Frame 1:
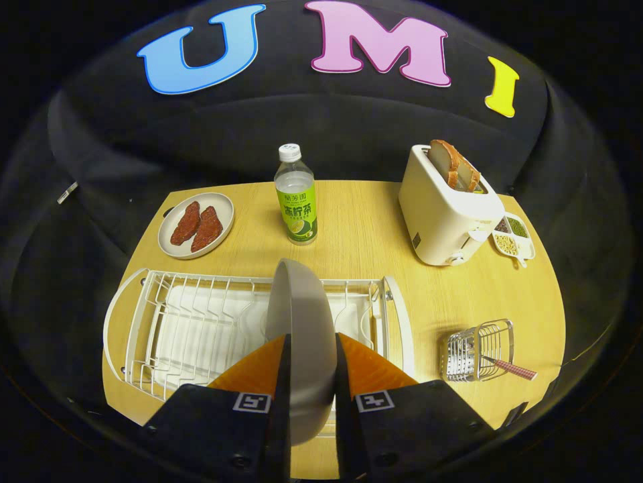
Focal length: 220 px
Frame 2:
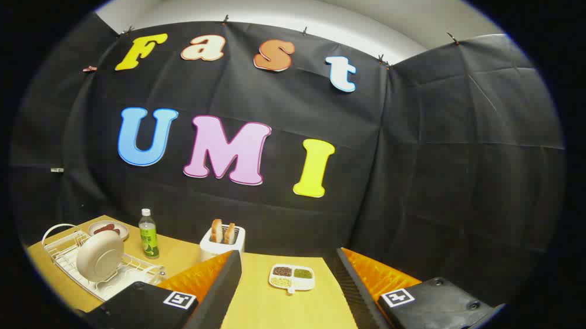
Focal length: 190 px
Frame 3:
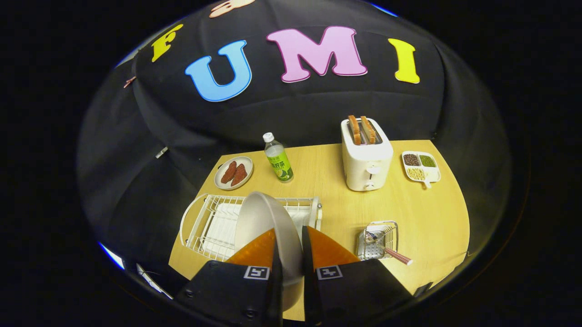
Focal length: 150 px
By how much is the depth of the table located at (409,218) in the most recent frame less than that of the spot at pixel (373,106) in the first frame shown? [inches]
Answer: 4.2 inches.
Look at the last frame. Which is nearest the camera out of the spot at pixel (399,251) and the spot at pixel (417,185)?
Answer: The spot at pixel (399,251).
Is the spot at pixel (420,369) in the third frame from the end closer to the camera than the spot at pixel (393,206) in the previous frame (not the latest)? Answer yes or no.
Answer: Yes.
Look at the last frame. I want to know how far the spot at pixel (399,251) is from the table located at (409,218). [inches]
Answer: About 4.6 inches.
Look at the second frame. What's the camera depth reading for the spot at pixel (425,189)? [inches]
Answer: About 28.2 inches.
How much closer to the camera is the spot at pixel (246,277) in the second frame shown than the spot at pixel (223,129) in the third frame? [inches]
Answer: 5.7 inches.
